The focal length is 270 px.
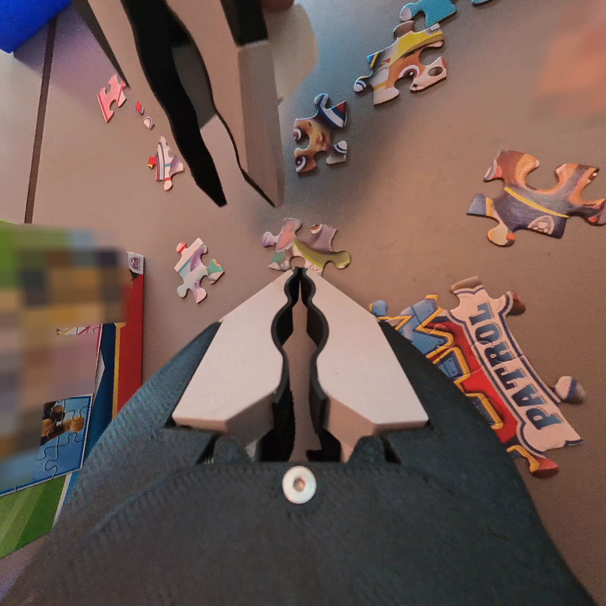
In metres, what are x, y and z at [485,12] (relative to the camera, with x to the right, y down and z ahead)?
(0.094, -0.149, 0.136)

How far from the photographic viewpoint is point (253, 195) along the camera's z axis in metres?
0.187

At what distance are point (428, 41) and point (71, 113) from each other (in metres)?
0.369

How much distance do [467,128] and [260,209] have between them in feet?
0.412

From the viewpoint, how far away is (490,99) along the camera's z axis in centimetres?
13.3

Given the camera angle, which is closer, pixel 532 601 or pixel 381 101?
pixel 532 601

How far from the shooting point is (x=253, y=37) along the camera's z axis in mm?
89

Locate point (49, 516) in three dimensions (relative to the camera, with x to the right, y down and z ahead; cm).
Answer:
(-14.7, 12.4, 15.6)

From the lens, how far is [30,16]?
33.0cm

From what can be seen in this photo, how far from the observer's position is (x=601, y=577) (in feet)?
0.344

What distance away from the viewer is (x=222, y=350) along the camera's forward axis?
83 millimetres

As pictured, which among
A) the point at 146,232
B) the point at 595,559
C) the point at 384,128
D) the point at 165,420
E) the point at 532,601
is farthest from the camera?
the point at 146,232

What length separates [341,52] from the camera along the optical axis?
0.551ft

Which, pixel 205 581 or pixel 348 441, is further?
pixel 348 441

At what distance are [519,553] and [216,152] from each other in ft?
0.805

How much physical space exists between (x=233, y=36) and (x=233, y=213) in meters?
0.114

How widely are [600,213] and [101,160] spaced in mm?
378

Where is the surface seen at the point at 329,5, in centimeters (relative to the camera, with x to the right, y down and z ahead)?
(1.7, -19.7, 17.4)

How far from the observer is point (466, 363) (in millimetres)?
128

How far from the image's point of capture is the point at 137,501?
1.87 inches

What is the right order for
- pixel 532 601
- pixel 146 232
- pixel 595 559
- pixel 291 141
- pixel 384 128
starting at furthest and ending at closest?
pixel 146 232, pixel 291 141, pixel 384 128, pixel 595 559, pixel 532 601

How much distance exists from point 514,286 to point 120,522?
0.511 ft

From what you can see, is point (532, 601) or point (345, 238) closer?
point (532, 601)
